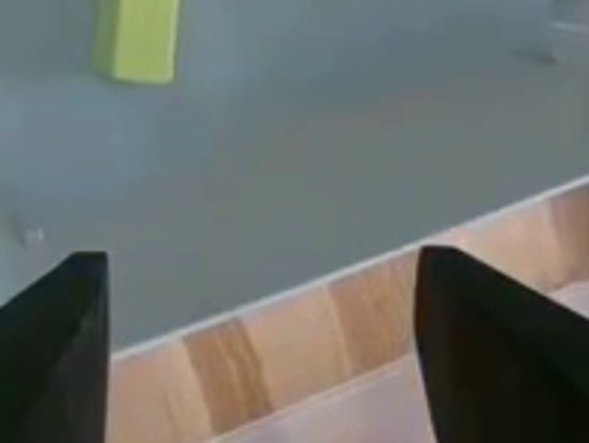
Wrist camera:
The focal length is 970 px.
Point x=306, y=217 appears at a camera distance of twenty-two centimetres.
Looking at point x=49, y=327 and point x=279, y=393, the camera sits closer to point x=49, y=327.
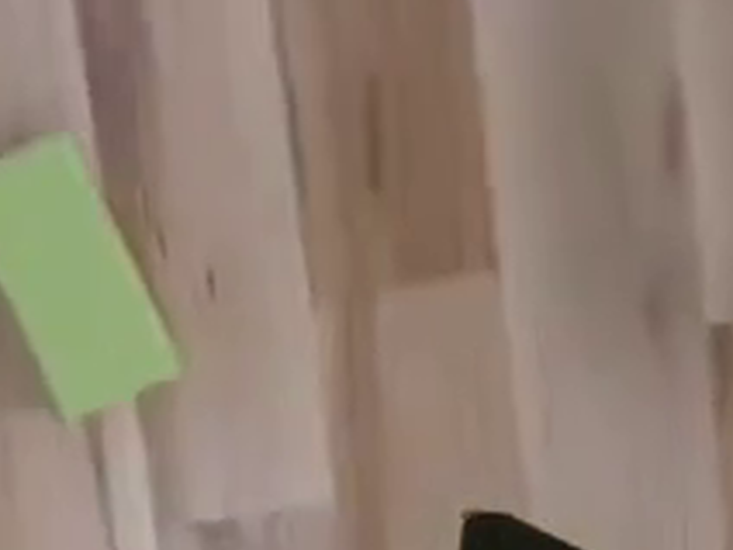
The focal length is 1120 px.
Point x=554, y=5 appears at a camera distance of twenty-eight centimetres.
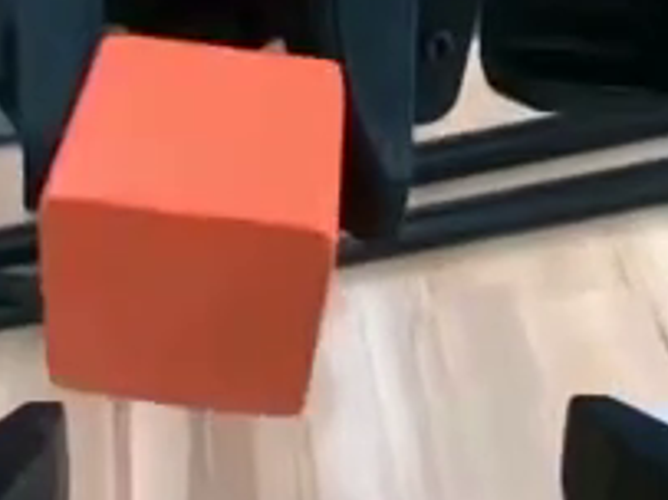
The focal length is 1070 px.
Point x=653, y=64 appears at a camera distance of nineteen centimetres.
